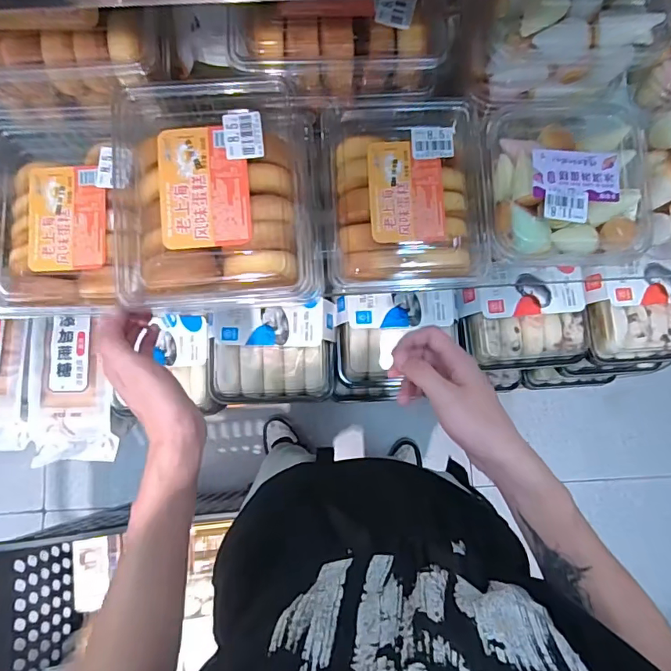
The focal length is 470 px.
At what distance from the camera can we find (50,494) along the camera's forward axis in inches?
50.79

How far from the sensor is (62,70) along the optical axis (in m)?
0.400

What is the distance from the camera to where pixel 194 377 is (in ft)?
2.167

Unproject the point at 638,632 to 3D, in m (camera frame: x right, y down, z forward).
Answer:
(0.216, 0.212, 0.339)

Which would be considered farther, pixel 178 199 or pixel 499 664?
pixel 178 199

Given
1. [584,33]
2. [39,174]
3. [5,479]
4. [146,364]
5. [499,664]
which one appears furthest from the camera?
[5,479]

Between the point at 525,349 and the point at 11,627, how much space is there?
918 millimetres

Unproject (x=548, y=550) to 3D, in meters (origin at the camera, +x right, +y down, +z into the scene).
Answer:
(0.159, 0.161, 0.354)

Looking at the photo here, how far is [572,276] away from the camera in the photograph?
59.4cm

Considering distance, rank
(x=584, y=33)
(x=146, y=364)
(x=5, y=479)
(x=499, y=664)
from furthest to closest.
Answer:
(x=5, y=479) > (x=584, y=33) > (x=146, y=364) > (x=499, y=664)

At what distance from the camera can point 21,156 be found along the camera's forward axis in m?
0.450

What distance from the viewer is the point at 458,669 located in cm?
25.6

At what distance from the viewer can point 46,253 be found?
0.431 m

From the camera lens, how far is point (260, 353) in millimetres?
580

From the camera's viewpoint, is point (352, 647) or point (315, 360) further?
point (315, 360)

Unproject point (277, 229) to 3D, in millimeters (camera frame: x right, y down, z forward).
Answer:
(-46, -84, 377)

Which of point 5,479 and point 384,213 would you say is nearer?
point 384,213

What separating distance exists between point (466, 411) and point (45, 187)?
1.383 feet

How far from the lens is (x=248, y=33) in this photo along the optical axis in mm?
395

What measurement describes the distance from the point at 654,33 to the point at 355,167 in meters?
0.266

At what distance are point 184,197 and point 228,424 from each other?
3.311 ft

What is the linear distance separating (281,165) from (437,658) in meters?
0.352

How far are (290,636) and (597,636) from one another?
0.198 meters
